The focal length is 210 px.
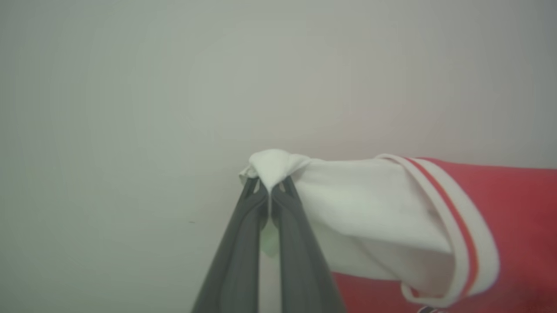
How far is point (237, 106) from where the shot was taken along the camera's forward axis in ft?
0.835

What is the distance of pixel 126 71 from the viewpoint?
228 mm

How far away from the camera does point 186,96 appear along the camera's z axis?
243 millimetres

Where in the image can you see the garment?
(513,209)

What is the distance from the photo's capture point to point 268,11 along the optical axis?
9.19 inches
